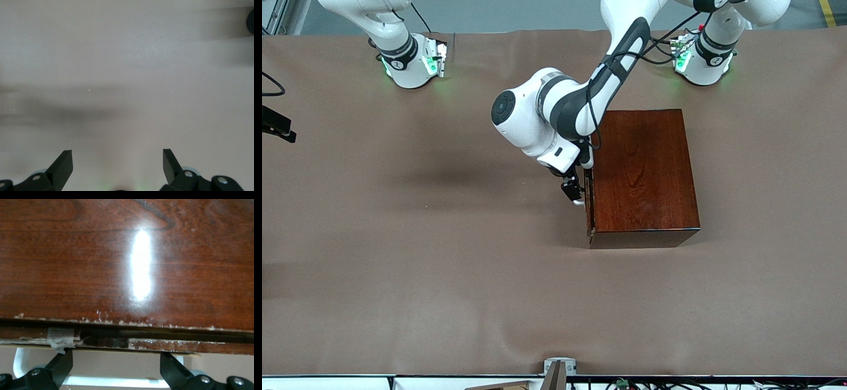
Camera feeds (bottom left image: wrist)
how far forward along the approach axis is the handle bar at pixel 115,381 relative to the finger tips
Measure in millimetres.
27
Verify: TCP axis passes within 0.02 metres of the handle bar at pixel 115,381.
no
